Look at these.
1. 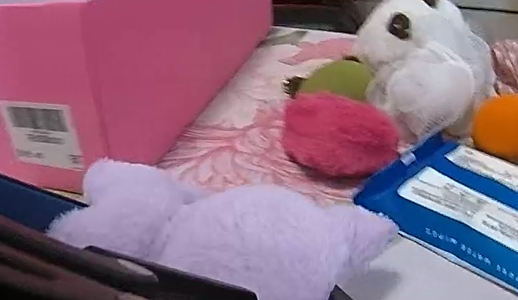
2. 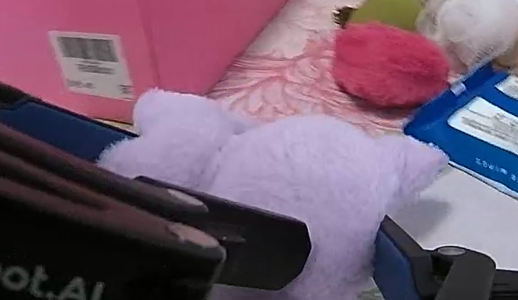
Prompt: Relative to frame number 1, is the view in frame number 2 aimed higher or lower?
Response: Lower

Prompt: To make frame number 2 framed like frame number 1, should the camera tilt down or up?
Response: Up

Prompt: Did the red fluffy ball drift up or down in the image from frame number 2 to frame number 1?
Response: Down

